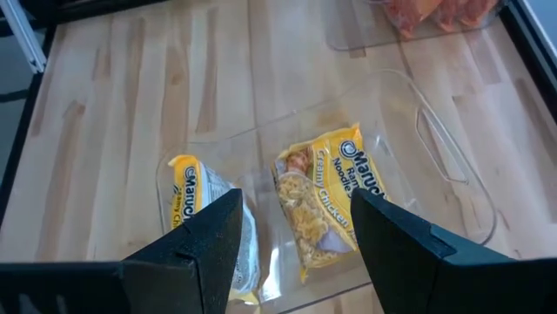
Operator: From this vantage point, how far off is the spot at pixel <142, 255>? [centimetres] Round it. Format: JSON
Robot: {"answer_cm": 6}
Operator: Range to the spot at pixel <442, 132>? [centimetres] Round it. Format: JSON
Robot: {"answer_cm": 34}
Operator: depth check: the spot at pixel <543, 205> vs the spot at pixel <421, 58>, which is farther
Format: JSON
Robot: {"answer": "spot at pixel <421, 58>"}
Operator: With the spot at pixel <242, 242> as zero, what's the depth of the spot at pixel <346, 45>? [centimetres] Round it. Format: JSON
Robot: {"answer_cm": 14}
